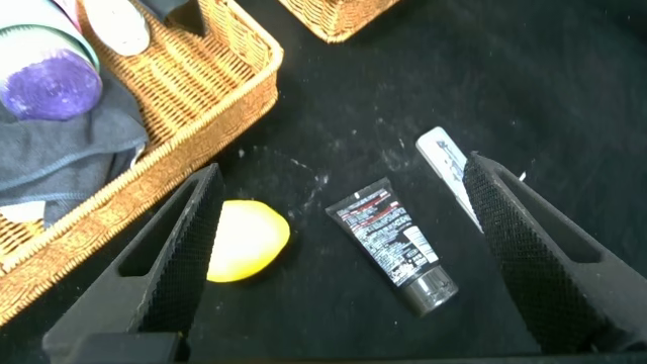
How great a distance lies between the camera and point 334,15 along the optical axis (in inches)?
14.40

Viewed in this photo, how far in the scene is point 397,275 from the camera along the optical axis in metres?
0.28

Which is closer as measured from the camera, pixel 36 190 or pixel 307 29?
pixel 36 190

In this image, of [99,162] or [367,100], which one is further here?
[367,100]

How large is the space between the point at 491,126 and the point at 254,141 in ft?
0.95

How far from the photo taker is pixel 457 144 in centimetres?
38.4

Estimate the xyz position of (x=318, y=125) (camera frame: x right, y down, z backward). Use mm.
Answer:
(2, -61, -362)

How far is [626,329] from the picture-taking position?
0.06m

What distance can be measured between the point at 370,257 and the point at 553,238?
22.5 centimetres

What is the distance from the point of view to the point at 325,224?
324 millimetres

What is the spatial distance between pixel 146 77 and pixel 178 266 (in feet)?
1.06

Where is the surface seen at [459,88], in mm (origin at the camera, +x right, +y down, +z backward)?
(182, -118, -415)

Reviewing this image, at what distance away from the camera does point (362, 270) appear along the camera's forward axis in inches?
12.39

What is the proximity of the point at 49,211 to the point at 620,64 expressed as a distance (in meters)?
0.71

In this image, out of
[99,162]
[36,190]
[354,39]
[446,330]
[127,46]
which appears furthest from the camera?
[354,39]

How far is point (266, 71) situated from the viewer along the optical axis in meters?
0.29

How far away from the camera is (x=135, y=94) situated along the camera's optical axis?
1.090 feet

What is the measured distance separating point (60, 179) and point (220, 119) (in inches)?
5.05

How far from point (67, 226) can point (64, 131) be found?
7.6 cm

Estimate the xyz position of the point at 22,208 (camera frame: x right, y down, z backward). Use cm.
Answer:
(-22.5, 2.1, -24.7)

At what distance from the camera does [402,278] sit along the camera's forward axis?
28.1 cm

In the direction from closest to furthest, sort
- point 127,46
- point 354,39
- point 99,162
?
point 99,162 < point 127,46 < point 354,39
